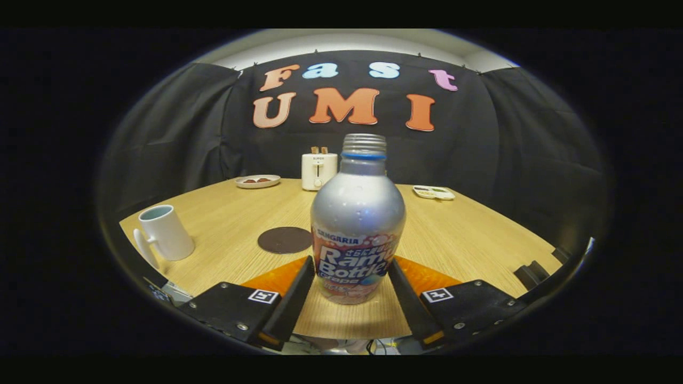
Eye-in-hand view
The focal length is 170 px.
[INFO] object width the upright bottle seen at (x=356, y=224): 0.062 m
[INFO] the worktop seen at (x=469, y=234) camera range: 0.290 m
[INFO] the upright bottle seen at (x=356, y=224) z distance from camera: 0.099 m
